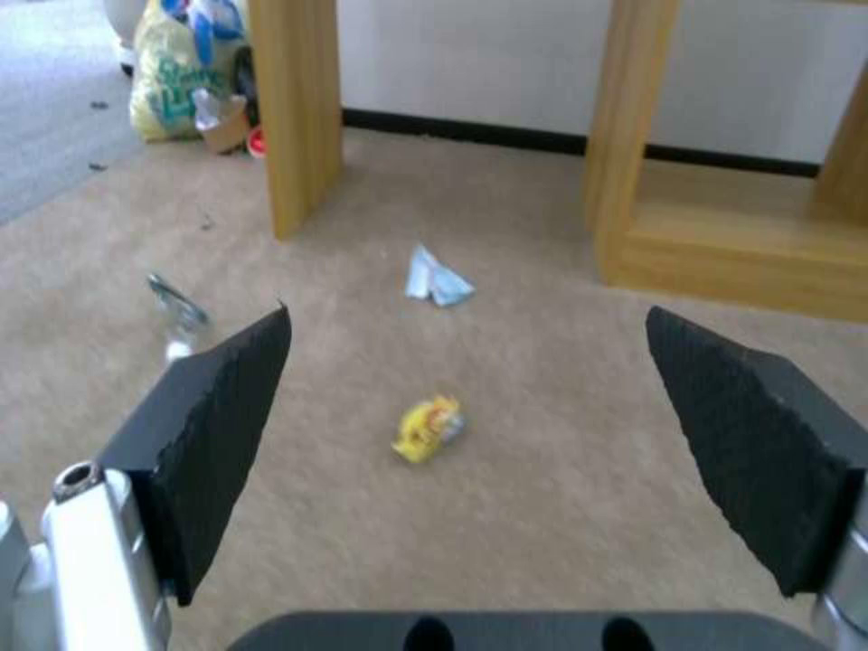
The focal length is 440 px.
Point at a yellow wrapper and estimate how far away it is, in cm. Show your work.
Location: (429, 429)
Opposite edges: (399, 454), (454, 399)
Span in the image = sqrt((454 - 399)^2 + (454 - 399)^2) = 78 px
True span: about 10.6 cm
Distance = focal length * true span / span in the image = 440 * 10.6 / 78 = 59.8 cm
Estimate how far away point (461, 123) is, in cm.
141.2
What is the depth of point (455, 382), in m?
0.67
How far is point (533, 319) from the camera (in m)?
0.78
